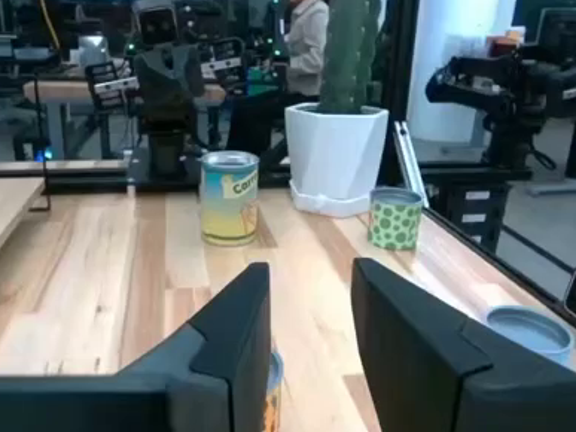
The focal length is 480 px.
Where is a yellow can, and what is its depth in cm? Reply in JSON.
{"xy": [228, 167], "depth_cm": 53.8}
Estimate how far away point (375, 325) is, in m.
0.088
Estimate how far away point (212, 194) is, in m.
0.552
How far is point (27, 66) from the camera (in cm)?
290.9
